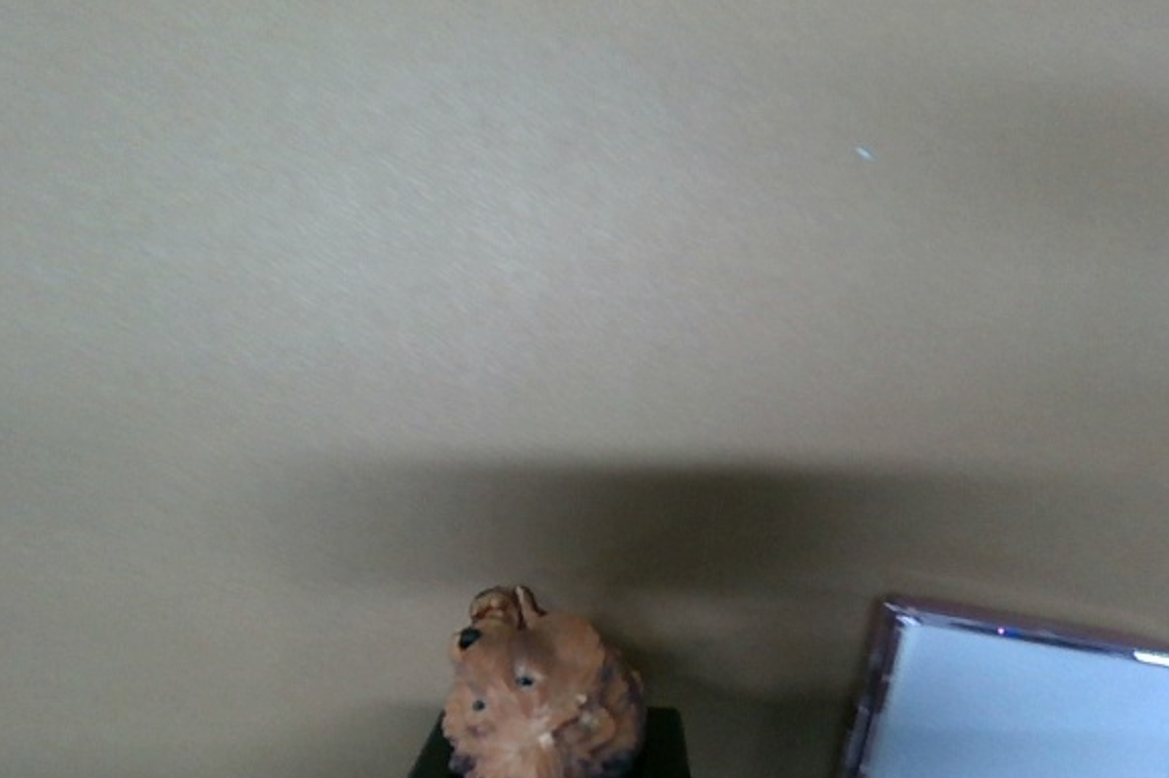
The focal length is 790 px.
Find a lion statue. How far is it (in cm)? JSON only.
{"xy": [540, 717], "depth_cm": 12.9}
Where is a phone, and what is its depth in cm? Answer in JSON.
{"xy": [1017, 774], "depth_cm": 18.0}
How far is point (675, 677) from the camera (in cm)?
18.6
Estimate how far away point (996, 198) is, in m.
0.175
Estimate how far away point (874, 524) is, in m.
0.183
